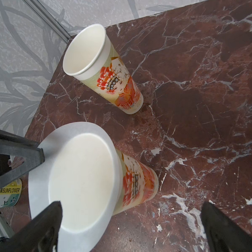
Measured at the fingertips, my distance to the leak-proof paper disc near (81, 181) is 66 millimeters.
